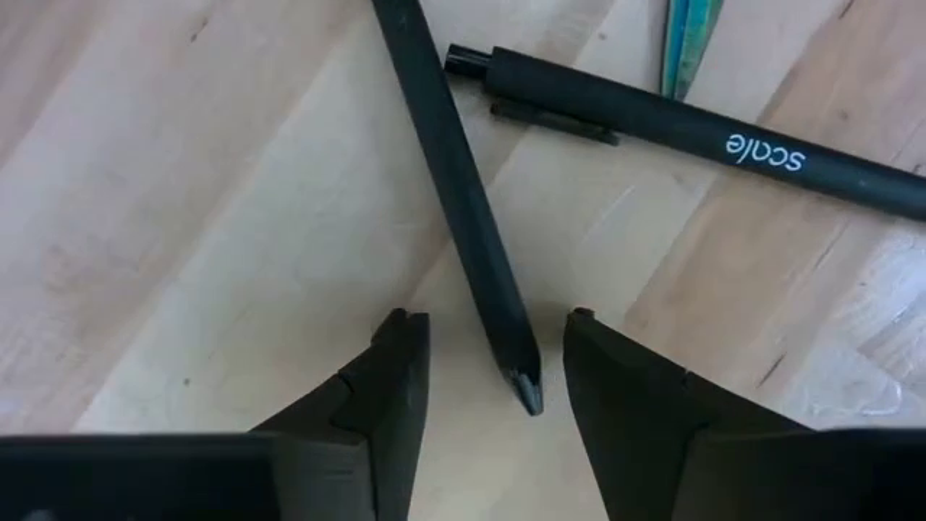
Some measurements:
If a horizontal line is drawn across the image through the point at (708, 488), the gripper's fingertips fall above it.
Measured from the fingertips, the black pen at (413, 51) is 0.068 metres away.
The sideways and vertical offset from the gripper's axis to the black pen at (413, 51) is 0.021 metres to the left and 0.062 metres up.
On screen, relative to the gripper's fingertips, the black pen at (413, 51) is higher.
